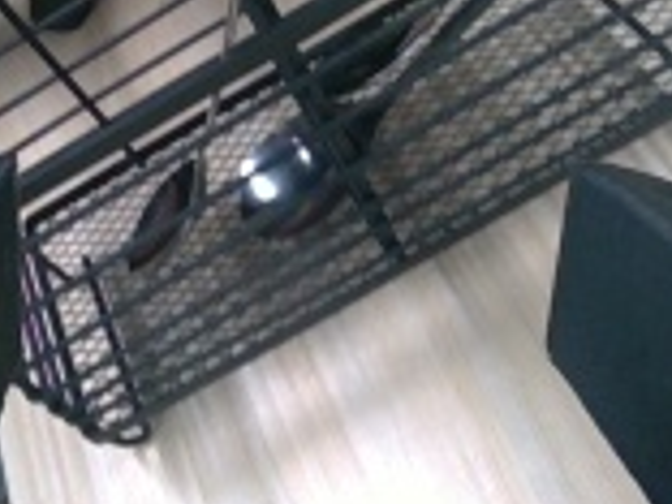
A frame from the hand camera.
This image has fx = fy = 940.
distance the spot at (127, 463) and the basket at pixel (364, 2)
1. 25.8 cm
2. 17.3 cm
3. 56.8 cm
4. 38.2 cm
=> 2.
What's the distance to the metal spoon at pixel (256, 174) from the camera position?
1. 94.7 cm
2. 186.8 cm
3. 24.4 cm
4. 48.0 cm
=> 3.
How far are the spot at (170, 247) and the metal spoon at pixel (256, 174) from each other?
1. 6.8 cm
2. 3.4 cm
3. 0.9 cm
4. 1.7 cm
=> 1.
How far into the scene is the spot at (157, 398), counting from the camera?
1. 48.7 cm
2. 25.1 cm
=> 2.
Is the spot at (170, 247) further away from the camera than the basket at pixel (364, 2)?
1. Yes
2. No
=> 1.
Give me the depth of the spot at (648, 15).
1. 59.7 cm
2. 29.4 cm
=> 2.
